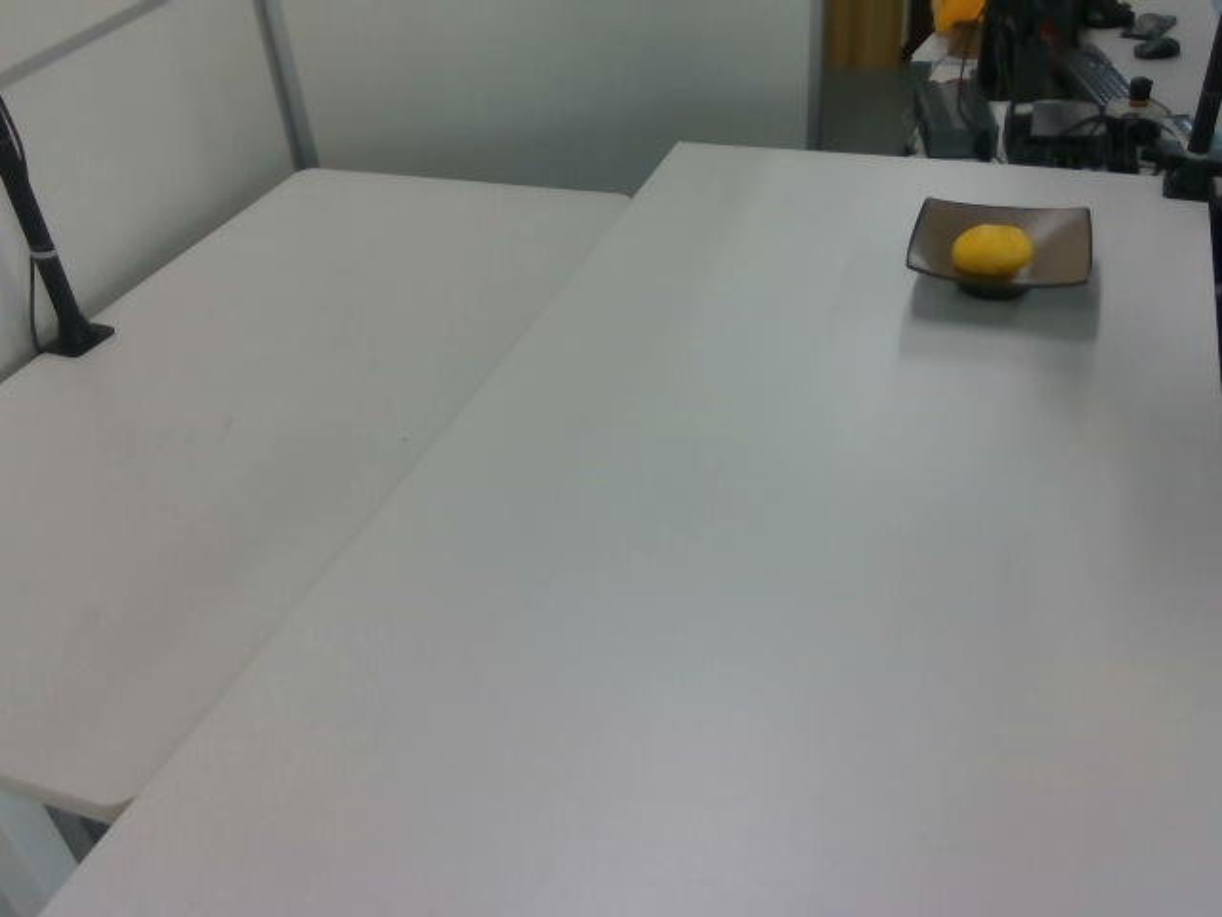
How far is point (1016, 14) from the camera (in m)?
1.135
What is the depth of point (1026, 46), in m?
1.123
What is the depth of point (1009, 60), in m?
1.167
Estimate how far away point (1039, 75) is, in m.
1.134
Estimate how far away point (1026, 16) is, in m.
1.133
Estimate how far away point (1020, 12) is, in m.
1.133
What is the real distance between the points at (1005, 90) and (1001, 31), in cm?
8.7
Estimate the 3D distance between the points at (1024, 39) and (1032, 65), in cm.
2.8
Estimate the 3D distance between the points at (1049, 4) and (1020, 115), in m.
0.105
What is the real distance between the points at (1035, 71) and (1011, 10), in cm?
6.5
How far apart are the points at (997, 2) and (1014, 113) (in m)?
0.109
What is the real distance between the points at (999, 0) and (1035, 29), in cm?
4.5
